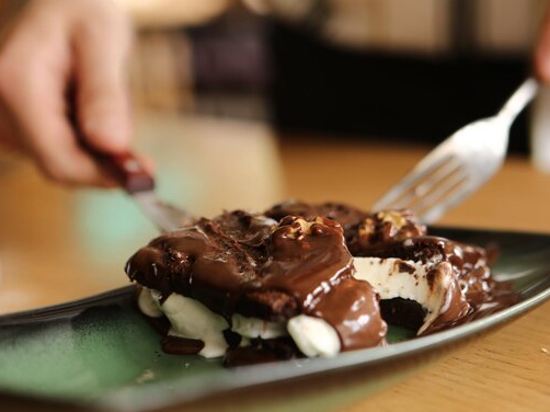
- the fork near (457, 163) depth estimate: 46.9 cm.
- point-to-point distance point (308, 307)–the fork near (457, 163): 17.0 cm.
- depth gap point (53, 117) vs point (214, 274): 19.3 cm.
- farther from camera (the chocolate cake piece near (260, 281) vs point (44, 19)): Point (44, 19).
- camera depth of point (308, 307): 31.8 cm.
